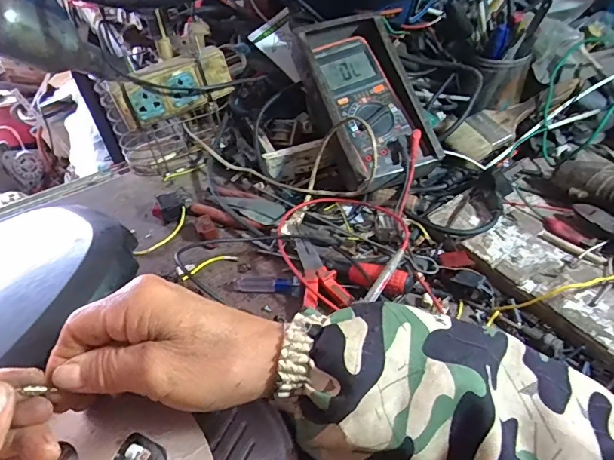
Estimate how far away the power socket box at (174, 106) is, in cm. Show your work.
Edge pixels: (116, 106), (228, 66)
True size ≈ 13.9 cm
Size in the image = √((228 - 116)² + (106 - 66)²) = 119 px
Focal length ≈ 430 px
Distance = focal length · true size / size in the image = 430 · 13.9 / 119 = 50.2 cm
